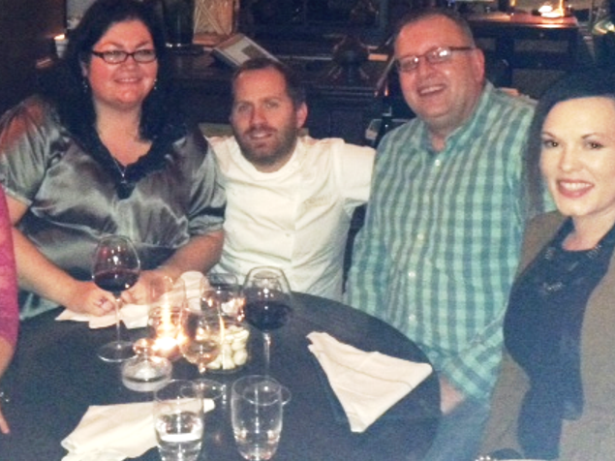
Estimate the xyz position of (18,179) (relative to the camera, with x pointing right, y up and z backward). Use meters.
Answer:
(-0.71, 0.12, -2.27)

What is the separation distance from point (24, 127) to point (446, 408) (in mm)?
1206

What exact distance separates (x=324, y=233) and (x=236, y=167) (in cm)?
29

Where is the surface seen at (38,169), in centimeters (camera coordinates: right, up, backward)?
(-66, 15, -227)

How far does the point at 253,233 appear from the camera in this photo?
2483mm

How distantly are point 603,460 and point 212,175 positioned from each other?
1329 millimetres

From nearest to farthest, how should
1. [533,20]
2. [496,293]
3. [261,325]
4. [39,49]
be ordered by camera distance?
[261,325]
[496,293]
[39,49]
[533,20]

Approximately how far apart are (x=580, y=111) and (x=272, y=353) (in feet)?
2.36

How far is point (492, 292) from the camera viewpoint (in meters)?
2.10

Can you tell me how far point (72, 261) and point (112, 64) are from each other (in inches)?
19.7

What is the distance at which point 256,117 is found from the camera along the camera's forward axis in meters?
2.37

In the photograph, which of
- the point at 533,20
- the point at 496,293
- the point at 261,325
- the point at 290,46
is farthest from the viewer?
the point at 533,20

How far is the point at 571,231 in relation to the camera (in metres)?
1.65

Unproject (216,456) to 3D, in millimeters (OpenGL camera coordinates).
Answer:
(-138, -343, -1427)

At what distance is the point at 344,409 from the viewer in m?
1.56

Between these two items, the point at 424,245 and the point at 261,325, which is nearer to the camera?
the point at 261,325

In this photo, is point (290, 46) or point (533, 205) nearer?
point (533, 205)

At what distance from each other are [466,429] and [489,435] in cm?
26

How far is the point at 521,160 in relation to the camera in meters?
2.08

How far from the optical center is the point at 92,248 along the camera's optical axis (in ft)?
7.61

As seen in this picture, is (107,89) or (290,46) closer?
(107,89)

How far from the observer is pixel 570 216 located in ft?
5.28

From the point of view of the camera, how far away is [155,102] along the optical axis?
2.45 metres
